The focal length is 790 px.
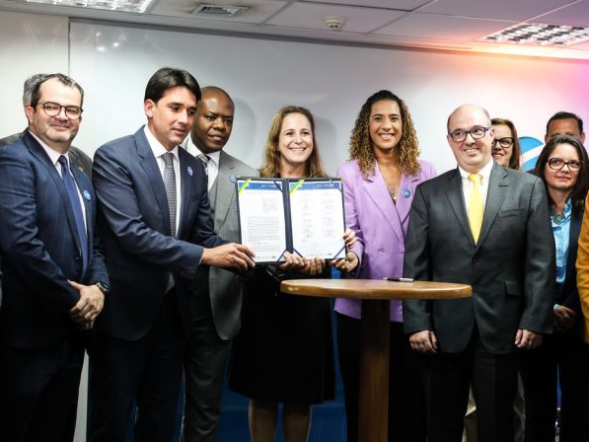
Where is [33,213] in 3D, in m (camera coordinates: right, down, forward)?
(-1.05, -0.03, 3.17)

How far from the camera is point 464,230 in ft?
12.3

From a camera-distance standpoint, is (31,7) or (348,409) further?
(31,7)

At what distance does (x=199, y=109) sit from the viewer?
462 cm

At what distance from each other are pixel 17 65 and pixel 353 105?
245cm

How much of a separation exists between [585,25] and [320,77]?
1.93 metres

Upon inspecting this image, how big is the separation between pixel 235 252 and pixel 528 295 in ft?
4.57

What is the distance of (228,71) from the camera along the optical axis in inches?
226

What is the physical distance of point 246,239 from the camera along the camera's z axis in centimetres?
366

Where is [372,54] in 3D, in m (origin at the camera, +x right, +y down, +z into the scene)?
(0.61, -1.30, 6.12)

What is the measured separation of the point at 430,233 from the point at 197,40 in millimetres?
2648

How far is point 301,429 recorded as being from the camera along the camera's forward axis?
401 cm

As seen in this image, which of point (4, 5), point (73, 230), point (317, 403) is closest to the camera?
point (73, 230)

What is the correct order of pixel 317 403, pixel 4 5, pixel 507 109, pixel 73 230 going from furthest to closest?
pixel 507 109, pixel 4 5, pixel 317 403, pixel 73 230

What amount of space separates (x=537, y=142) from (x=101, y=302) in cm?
445

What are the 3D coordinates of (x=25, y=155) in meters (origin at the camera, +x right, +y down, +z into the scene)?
(-1.10, -0.27, 3.24)

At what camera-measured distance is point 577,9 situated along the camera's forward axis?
4960 millimetres

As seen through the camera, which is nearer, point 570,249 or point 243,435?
point 570,249

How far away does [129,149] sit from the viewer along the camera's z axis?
3587mm

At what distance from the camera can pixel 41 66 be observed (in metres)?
5.31

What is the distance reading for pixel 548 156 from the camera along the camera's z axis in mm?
4299

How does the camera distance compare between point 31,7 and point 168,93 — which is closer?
point 168,93

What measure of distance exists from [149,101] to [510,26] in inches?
114
